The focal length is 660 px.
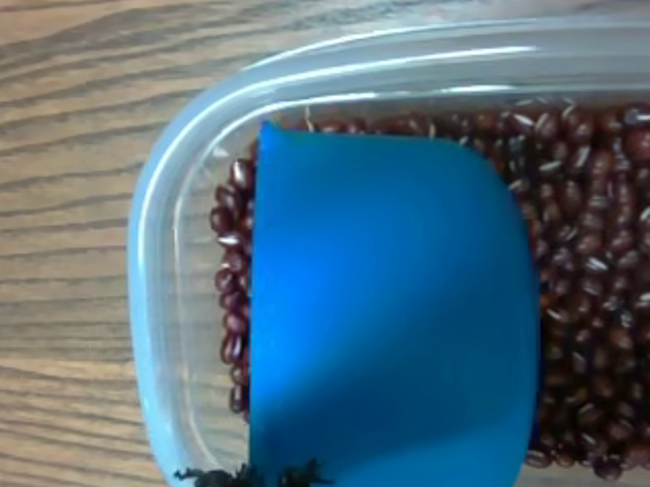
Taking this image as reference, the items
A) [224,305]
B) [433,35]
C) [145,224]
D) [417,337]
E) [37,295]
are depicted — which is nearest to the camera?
[417,337]

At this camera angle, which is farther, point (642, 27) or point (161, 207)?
point (642, 27)

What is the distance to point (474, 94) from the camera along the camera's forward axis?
5.96 inches

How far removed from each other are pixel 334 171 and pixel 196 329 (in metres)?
0.08

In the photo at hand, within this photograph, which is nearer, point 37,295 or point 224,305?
point 224,305

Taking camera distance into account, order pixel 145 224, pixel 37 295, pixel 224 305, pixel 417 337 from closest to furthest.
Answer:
pixel 417 337
pixel 145 224
pixel 224 305
pixel 37 295

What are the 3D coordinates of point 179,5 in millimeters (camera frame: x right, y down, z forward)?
(-45, -74, 203)

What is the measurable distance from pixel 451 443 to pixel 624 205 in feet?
0.25

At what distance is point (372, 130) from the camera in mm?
168

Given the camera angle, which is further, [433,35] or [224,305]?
[433,35]

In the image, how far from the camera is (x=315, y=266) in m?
0.11

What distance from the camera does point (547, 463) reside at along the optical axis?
0.17 m

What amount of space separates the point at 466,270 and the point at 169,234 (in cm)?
6.5

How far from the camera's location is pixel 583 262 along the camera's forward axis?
0.16 m

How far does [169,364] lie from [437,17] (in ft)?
0.40

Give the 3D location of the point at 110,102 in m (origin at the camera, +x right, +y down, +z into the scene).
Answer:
(-0.070, -0.046, 0.211)

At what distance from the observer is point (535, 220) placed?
0.523 feet

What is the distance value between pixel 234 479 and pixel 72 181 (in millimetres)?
160

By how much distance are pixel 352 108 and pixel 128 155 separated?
8.9 cm

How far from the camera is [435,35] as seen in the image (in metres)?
0.19

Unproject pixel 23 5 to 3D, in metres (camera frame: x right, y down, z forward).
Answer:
(-0.099, -0.078, 0.210)

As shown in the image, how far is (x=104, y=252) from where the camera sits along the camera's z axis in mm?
221

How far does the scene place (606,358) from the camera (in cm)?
16.3
